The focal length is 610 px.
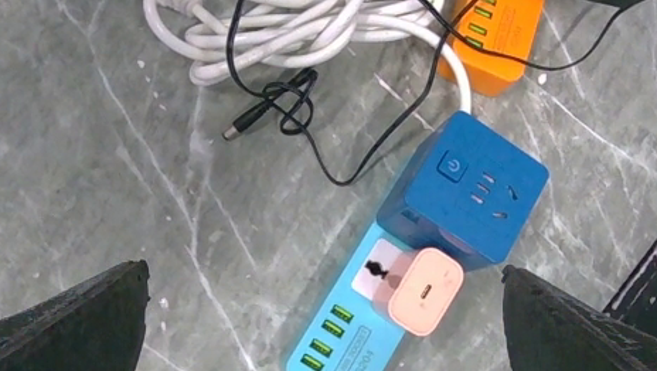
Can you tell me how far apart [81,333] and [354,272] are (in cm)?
24.0

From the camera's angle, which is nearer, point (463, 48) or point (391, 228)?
point (391, 228)

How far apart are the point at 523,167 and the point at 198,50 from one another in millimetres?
189

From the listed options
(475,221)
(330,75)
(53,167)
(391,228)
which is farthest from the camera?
(330,75)

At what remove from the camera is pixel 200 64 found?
368mm

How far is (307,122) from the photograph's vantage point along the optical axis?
0.385 m

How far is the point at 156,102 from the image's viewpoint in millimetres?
374

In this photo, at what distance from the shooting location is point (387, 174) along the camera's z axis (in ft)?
1.277

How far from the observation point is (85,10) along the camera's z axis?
1.236 feet

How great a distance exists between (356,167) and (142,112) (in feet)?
0.440

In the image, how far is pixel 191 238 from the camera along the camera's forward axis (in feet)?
1.193

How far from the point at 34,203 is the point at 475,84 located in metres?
0.278

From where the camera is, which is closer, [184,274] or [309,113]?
[184,274]

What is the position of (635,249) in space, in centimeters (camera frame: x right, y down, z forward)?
(21.0, 4.4, 40.8)

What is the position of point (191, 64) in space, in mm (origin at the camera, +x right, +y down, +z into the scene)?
(-84, -74, 381)

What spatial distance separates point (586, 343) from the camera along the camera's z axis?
0.094 meters

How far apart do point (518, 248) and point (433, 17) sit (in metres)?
0.157

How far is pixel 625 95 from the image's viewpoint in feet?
1.402

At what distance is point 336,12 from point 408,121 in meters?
0.087

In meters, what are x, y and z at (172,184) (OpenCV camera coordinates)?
(-0.093, 0.000, 0.367)

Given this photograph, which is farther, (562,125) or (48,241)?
(562,125)

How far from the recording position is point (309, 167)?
1.255ft

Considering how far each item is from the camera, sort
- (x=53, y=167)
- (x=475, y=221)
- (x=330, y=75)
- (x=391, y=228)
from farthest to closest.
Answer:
(x=330, y=75) > (x=53, y=167) > (x=391, y=228) > (x=475, y=221)
